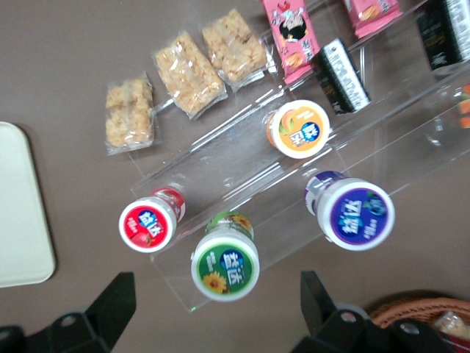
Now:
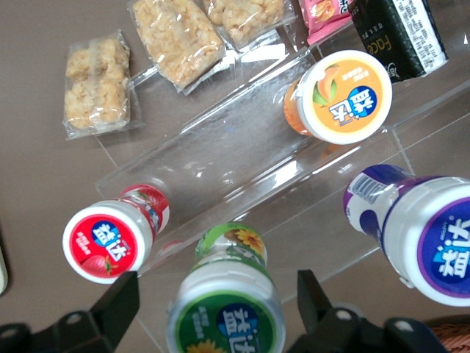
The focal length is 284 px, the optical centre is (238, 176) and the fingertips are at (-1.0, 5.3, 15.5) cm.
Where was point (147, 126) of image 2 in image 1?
[165, 143]
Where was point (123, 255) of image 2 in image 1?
[158, 232]
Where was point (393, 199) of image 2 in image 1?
[323, 190]
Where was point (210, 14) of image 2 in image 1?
[213, 61]
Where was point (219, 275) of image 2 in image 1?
[221, 235]
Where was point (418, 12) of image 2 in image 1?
[348, 72]
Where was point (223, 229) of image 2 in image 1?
[224, 215]
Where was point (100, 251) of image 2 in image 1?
[143, 230]
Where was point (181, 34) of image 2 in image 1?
[191, 76]
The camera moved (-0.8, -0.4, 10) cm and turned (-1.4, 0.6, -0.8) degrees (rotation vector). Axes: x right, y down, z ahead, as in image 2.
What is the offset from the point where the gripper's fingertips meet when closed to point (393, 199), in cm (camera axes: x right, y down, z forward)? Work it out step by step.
Match in image 1: (323, 190)
Lens distortion: small
Without the rotation = (323, 190) rotated by (1.4, -0.6, 0.8) degrees = (320, 184)
Shift in x = 320 - 393 = -73 px
Pixels from centre = 320 - 238 = 82 px
Depth = (focal length * move right - pixels from centre * move ahead) / shift = (284 * (-0.8) - 82 * 10) / (-73) = (-227.2 - 820) / (-73) = -1047.2 / (-73) = 14.3 cm
Right of the camera = (x - centre x) * depth / focal length = (393 - 238) * 14.3 / 284 = 7.8 cm
Down from the camera = (y - centre y) * depth / focal length = (199 - 176) * 14.3 / 284 = 1.2 cm
From the fingertips = (right, down, depth) - fingertips = (7.8, 1.2, 14.3) - (-1.0, 5.3, 15.5) = (8.8, -4.1, -1.2) cm
Would closing now pinch that exact spot? no
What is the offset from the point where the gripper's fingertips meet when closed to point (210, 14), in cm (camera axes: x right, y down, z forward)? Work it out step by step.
Match in image 1: (213, 61)
Lens distortion: small
Without the rotation = (213, 61) rotated by (1.4, -0.6, 0.8) degrees = (211, 52)
Shift in y = 52 - 14 = 38 px
Pixels from centre = 52 - 176 = -124 px
Depth = (focal length * move down - pixels from centre * move ahead) / shift = (284 * (-0.4) - (-124) * 10) / 38 = (-113.6 - (-1240)) / 38 = 1126.4 / 38 = 29.6 cm
Right of the camera ~ -2.9 cm
Down from the camera ~ -17.1 cm
From the fingertips = (right, down, depth) - fingertips = (-2.9, -17.1, 29.6) - (-1.0, 5.3, 15.5) = (-1.9, -22.4, 14.1) cm
Would closing now pinch that exact spot? no
